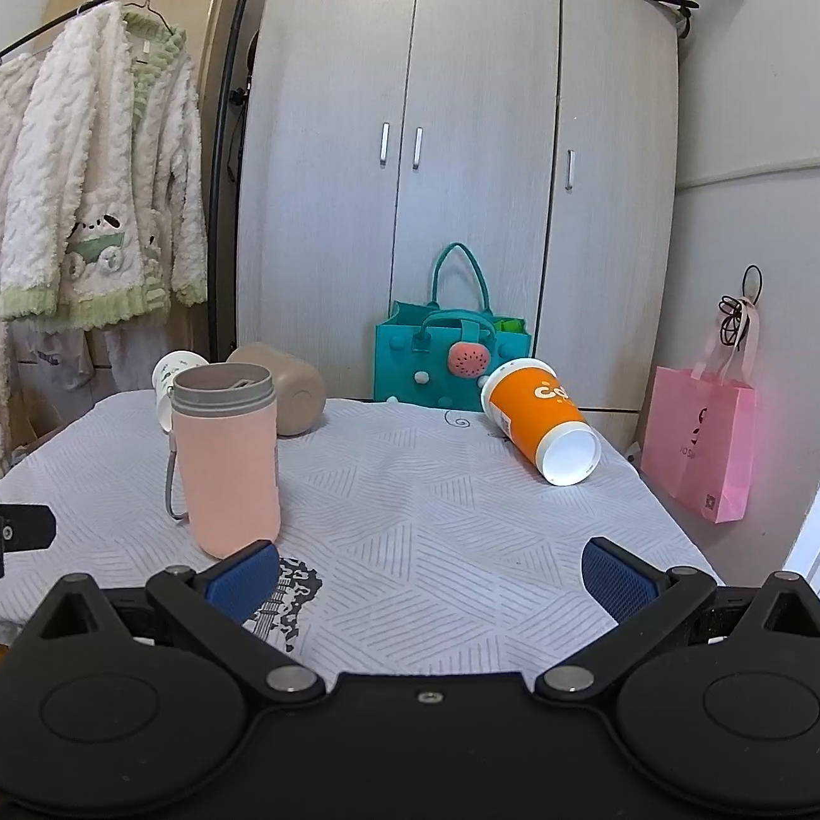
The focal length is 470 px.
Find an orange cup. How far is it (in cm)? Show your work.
Pixel: (541, 420)
Edges: (516, 446), (569, 397)
Size in pixels = √((569 − 516)² + (446 − 397)²) = 72 px
Actual size ≈ 7.0 cm
Distance = focal length × actual size ÷ size in pixels = 470 × 7.0 ÷ 72 = 45.7 cm
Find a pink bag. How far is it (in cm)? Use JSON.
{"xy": [699, 442], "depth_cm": 84.8}
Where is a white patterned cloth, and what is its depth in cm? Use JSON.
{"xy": [437, 505], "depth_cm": 36.4}
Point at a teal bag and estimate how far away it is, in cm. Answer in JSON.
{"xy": [450, 360], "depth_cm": 86.3}
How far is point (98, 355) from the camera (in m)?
1.09
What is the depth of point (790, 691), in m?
0.04
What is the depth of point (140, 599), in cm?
7.5
